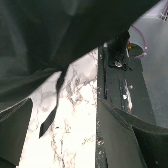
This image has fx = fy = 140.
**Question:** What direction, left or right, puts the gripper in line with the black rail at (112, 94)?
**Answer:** right

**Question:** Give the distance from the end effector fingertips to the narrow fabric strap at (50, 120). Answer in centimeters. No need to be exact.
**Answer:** about 22 cm

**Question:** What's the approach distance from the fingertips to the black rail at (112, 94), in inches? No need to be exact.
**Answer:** about 6 in

